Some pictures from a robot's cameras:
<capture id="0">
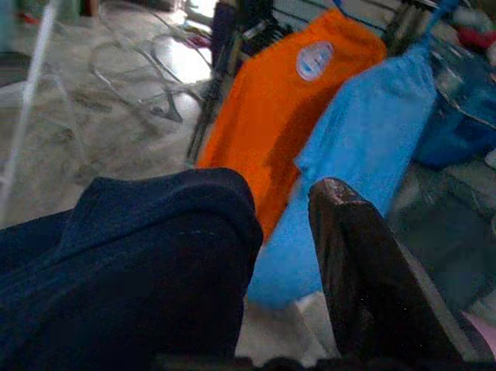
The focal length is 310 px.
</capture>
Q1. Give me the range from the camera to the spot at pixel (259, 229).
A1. Around 0.125 metres

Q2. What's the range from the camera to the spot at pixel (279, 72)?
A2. Around 0.573 metres

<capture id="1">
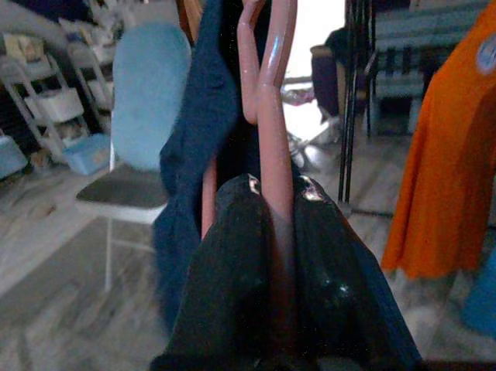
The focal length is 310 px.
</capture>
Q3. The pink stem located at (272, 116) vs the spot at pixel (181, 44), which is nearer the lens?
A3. The pink stem located at (272, 116)

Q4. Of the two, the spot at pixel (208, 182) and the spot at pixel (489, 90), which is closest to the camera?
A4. The spot at pixel (208, 182)

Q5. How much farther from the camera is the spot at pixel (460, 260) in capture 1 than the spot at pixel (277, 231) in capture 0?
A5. 0.175 metres

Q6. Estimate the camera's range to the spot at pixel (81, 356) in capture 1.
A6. Around 0.933 metres

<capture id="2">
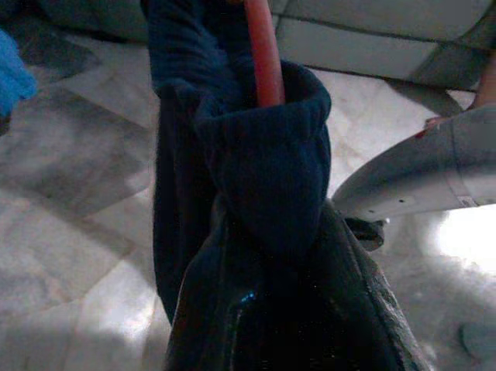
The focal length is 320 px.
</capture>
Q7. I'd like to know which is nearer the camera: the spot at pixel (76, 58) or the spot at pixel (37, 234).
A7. The spot at pixel (37, 234)

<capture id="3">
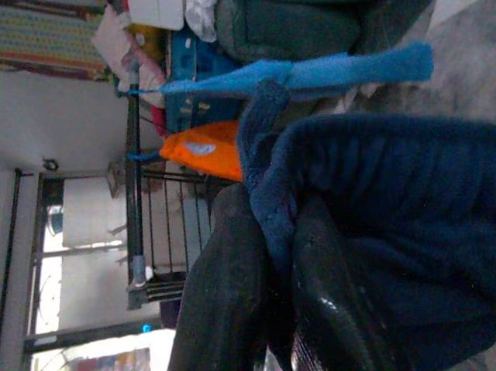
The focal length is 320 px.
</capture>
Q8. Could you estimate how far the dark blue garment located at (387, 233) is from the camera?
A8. Around 0.110 metres

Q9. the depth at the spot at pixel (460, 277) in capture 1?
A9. Around 0.957 metres

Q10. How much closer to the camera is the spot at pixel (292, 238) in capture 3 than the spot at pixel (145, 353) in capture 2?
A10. 0.590 metres

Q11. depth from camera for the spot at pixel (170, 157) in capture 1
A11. Around 0.177 metres

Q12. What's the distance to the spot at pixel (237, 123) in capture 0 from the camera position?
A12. Around 0.595 metres

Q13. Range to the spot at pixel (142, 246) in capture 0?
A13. Around 0.076 metres

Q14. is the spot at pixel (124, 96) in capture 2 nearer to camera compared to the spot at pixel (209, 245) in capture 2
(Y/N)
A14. N

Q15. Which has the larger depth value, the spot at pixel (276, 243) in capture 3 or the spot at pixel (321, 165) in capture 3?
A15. The spot at pixel (321, 165) in capture 3

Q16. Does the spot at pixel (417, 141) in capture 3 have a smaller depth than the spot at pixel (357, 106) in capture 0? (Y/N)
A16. Y

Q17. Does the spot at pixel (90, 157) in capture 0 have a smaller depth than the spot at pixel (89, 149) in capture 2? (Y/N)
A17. N

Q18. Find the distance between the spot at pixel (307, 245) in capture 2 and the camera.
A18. Around 0.062 metres

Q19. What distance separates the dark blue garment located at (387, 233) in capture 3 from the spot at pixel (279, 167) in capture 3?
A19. Around 0.058 metres

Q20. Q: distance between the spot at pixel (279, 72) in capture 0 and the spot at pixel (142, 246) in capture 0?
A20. Around 0.548 metres

